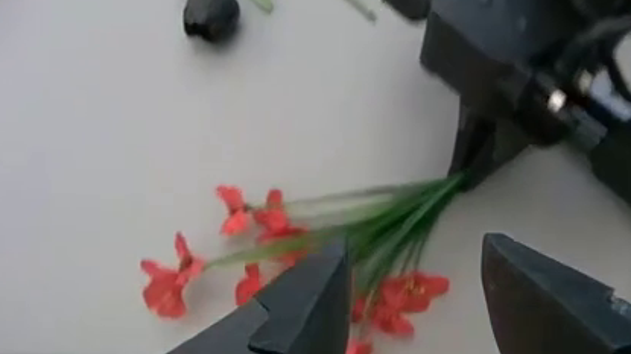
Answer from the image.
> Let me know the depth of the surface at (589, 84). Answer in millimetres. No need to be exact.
223
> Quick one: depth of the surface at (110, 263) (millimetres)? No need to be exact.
291
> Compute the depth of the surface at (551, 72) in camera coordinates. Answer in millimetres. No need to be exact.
201
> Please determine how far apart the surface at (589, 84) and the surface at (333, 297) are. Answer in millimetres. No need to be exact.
202
